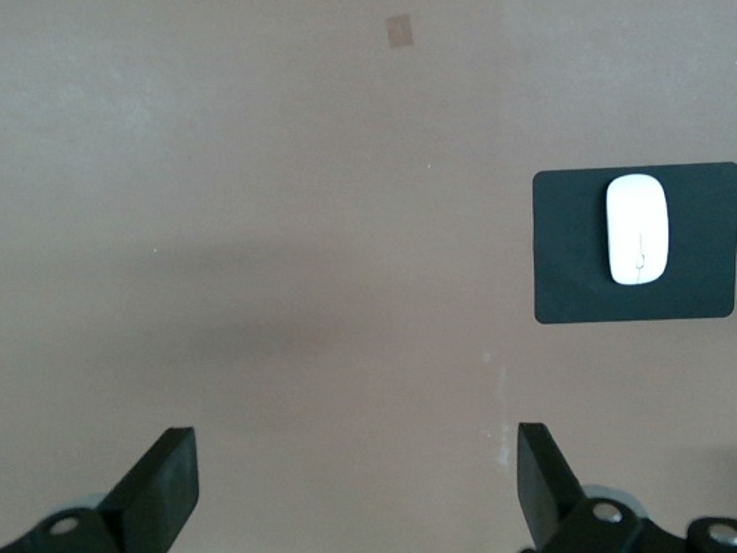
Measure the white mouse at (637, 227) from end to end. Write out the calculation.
Physical size ≈ 11.2 cm
Opposite edges: (637, 174), (637, 284)
Apparent size = 284 − 174 = 110 px
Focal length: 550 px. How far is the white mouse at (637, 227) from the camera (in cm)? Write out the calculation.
Distance from the camera = focal length × physical size ÷ apparent size = 550 × 11.2 ÷ 110 = 56.0 cm
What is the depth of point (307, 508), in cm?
62.4
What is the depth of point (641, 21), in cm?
52.1
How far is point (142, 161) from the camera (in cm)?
56.8
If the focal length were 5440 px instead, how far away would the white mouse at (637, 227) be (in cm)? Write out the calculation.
Distance from the camera = focal length × physical size ÷ apparent size = 5440 × 11.2 ÷ 110 = 553.9 cm
